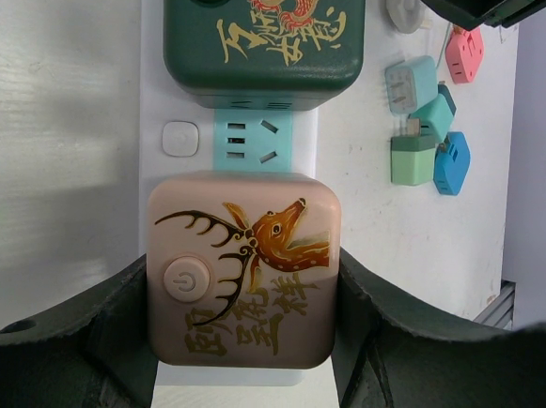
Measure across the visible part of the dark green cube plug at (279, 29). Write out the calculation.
Actual span ≈ 5.3 cm
Endpoints: (163, 29), (363, 29)
Span in pixels = 363 − 163 = 200 px
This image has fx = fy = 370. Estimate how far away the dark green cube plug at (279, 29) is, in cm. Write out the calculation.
Depth = focal length × actual span / span in pixels = 370 × 5.3 / 200 = 9.8 cm
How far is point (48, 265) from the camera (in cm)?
15.5
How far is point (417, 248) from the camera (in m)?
0.394
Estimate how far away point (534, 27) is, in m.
0.609
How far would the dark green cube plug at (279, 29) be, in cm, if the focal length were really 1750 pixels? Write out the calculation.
Depth = focal length × actual span / span in pixels = 1750 × 5.3 / 200 = 46.4 cm
